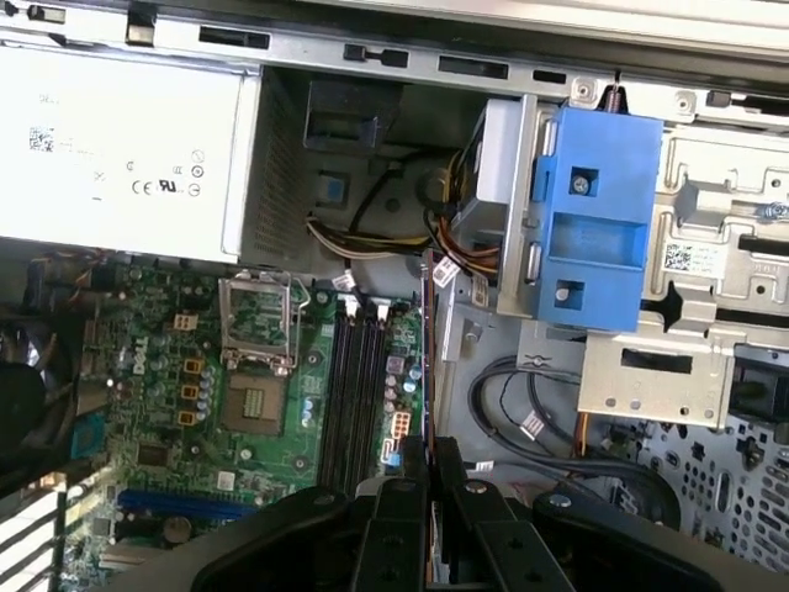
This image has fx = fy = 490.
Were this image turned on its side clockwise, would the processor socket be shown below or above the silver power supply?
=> below
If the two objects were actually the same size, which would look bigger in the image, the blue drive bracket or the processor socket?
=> the blue drive bracket
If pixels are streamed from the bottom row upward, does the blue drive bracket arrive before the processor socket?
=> no
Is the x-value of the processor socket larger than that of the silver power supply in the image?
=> yes
